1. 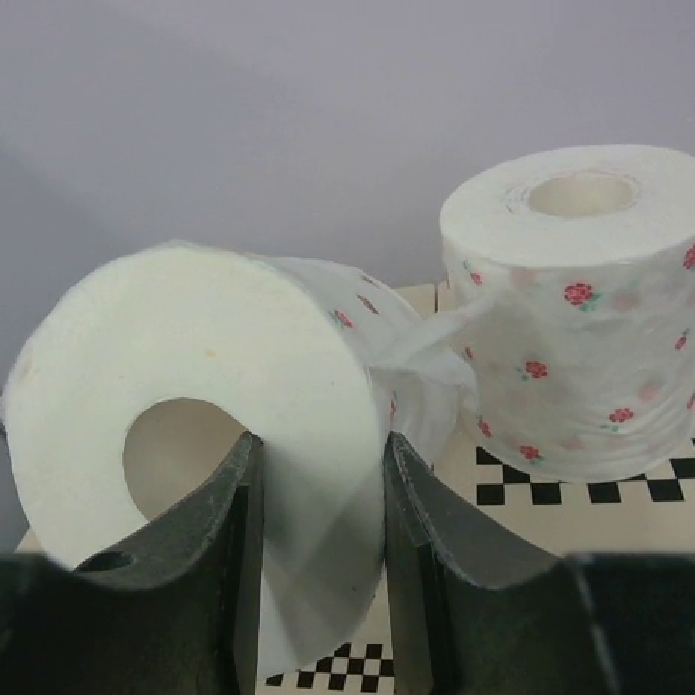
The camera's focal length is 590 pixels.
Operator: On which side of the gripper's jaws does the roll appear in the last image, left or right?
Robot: right
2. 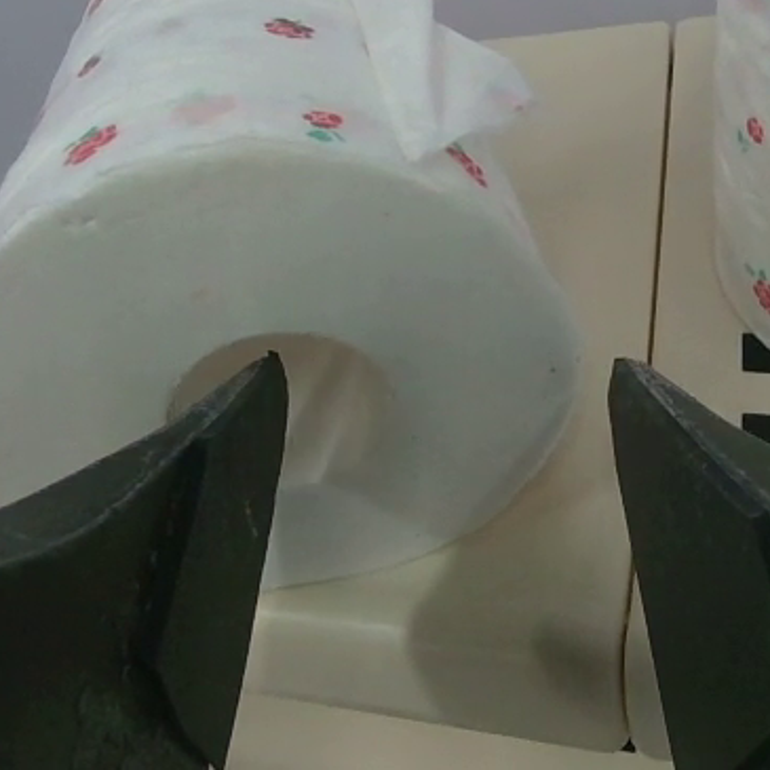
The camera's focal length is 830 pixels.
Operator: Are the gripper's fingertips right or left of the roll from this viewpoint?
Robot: right
